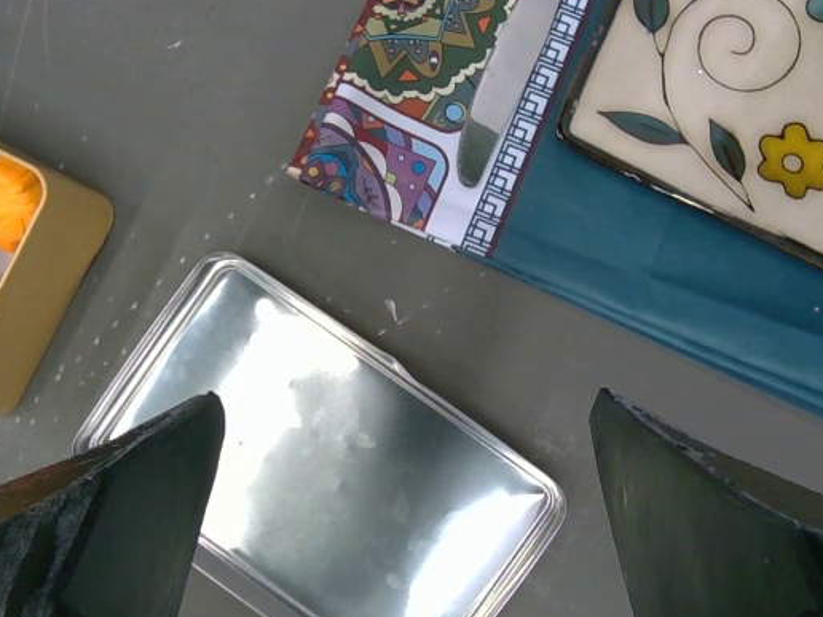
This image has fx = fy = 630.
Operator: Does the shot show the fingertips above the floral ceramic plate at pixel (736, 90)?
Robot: no
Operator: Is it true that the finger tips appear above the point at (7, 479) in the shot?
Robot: yes
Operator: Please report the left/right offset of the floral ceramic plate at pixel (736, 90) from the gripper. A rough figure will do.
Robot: 6 inches right
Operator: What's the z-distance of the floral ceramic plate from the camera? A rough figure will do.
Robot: 11 inches
